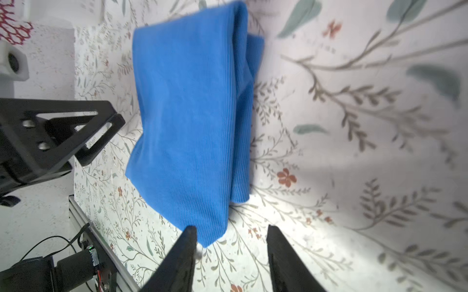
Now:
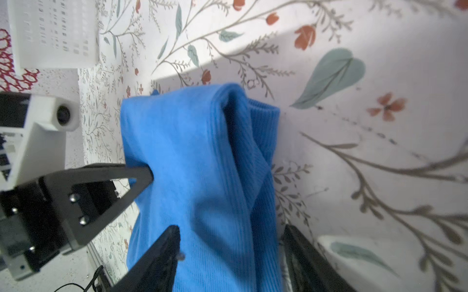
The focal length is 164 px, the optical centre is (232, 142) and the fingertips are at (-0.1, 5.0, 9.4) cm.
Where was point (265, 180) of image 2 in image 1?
[248, 86]
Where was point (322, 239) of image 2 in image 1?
[288, 126]
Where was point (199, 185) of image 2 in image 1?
[204, 81]
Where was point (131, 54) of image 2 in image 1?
[142, 11]
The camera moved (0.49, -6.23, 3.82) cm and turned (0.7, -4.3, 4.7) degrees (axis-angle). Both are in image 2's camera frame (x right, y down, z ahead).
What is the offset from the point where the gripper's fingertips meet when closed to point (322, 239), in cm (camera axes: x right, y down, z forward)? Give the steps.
Same point in image 1: (288, 126)
Lens distortion: small
With the camera's turn undone = (288, 126) rotated by (-0.7, 4.3, -4.7) degrees = (301, 122)
Shift in y = 122 − 239 = -117 px
Pixels from centre = 122 − 142 = -20 px
Depth = (focal length × move down − pixels from centre × move ahead) / shift = (164 × (-6.23) − (-20) × 3.82) / (-117) = (-1021.72 − (-76.4)) / (-117) = -945.32 / (-117) = 8.1 cm
Right of the camera ≈ 4.4 cm
Down from the camera ≈ 4.5 cm
Offset = (right, down, depth) − fingertips = (4.4, 4.5, 8.1) − (-0.1, 5.0, 9.4) = (4.5, -0.5, -1.3) cm
If I closed now, would that point be between the fingertips? maybe
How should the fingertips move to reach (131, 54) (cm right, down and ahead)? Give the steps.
Same point in image 1: (142, 11)
Lens distortion: small, but non-square pixels can throw off triangulation
Depth by eye ≈ 23.0 cm
Right of the camera ≈ -14.3 cm
Down from the camera ≈ -11.5 cm
Offset = (right, down, depth) − fingertips = (-14.3, -11.5, 23.0) − (-0.1, 5.0, 9.4) = (-14.2, -16.5, 13.6) cm
If I closed now, would that point be between the fingertips? no
